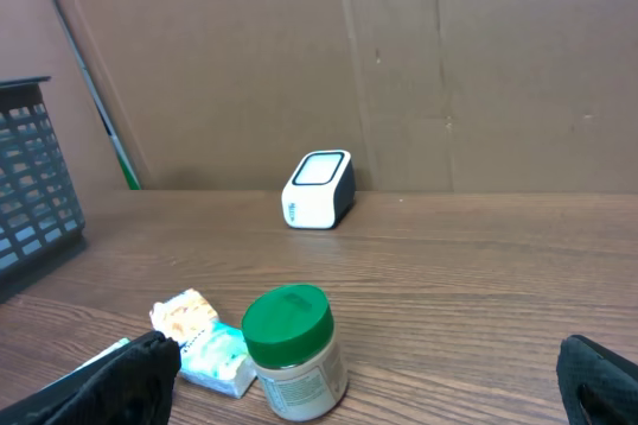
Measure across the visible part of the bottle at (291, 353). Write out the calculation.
Physical span ≈ 6.0 cm
Edges: (255, 366), (337, 339)
Apparent span = √((337 − 255)² + (366 − 339)²) = 86 px
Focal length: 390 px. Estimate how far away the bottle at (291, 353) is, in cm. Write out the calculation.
Distance = focal length × physical span / apparent span = 390 × 6.0 / 86 = 27.2 cm
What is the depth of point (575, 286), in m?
0.384
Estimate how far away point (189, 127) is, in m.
0.829
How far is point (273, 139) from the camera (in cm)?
75.0
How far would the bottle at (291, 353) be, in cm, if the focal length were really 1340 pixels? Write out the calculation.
Distance = focal length × physical span / apparent span = 1340 × 6.0 / 86 = 93.5 cm
